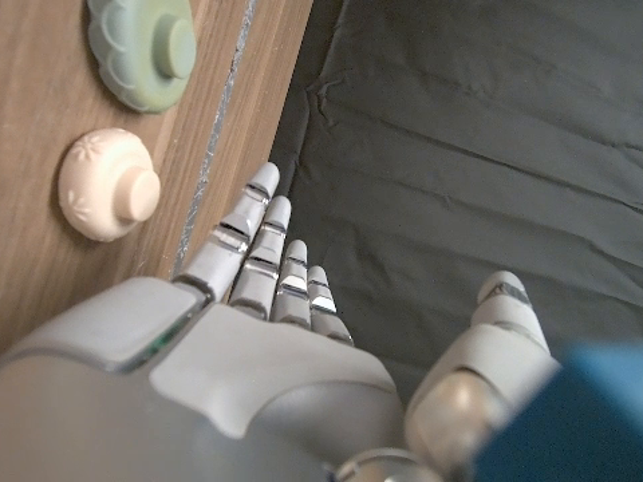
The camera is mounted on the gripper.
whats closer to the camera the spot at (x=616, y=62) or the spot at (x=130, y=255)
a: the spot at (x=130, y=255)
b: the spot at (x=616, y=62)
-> a
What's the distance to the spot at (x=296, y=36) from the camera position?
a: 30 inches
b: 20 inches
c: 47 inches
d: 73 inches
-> b
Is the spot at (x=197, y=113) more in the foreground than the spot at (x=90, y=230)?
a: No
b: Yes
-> a
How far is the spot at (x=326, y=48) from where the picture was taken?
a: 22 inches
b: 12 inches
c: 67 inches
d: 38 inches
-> a
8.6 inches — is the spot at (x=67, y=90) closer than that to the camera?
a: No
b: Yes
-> b
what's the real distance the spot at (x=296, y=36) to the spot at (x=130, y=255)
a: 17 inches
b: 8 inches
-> a
